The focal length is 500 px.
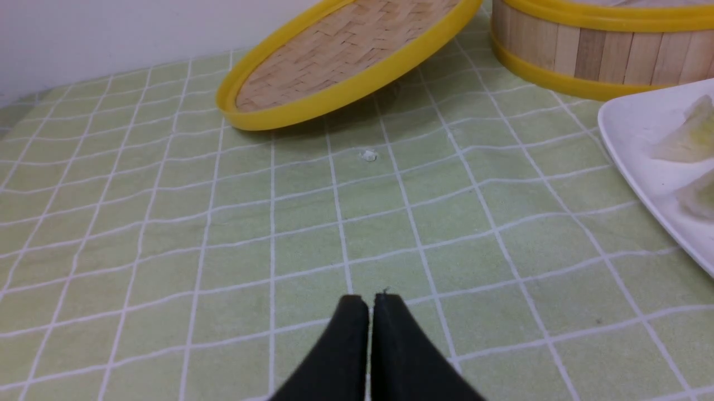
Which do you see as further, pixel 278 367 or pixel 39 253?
pixel 39 253

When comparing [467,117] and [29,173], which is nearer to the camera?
[467,117]

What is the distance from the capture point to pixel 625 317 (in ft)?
0.85

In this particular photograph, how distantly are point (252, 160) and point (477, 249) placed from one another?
207 millimetres

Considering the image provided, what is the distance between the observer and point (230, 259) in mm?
337

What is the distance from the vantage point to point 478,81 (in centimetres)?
45.3

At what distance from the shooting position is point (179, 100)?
0.53 metres

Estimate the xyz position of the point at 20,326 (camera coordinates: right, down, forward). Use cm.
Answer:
(-21.6, 7.7, 32.3)

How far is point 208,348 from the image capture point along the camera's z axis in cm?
28.7

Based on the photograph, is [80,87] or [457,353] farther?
[80,87]

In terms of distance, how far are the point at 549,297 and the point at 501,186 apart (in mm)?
93

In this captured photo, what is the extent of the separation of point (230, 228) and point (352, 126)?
5.60 inches

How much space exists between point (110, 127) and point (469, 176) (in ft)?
1.19

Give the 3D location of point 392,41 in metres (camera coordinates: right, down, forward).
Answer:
(0.031, -0.155, 0.470)

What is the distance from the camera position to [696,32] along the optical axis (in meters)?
0.35

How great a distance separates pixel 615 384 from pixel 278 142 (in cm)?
30.7

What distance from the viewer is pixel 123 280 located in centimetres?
33.9

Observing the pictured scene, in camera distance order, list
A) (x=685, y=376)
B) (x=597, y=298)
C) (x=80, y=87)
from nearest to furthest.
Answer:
1. (x=685, y=376)
2. (x=597, y=298)
3. (x=80, y=87)

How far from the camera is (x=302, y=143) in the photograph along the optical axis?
42.8cm

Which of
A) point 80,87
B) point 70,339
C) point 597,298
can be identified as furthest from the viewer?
point 80,87

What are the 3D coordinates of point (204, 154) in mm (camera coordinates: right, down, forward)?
(-134, -46, 439)

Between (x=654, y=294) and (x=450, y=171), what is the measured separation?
5.99 inches

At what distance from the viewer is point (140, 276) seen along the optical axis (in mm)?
339
